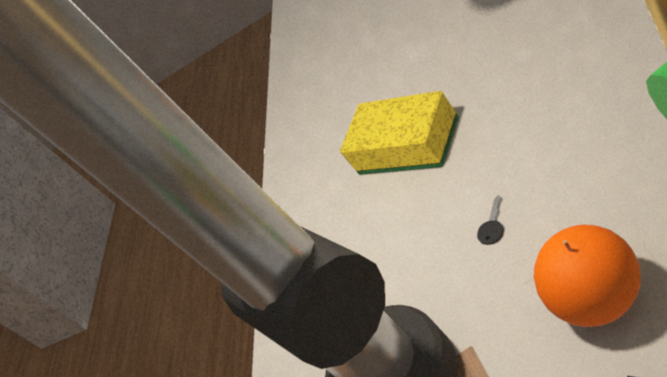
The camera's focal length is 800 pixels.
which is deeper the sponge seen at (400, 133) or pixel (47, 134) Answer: the sponge seen at (400, 133)
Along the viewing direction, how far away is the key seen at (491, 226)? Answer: ~26.4 inches
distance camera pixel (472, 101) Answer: ~30.9 inches
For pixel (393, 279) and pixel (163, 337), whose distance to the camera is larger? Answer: pixel (163, 337)
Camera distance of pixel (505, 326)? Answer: ~24.0 inches
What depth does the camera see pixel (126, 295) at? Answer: ~90.6 inches
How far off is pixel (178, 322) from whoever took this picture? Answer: ~82.7 inches
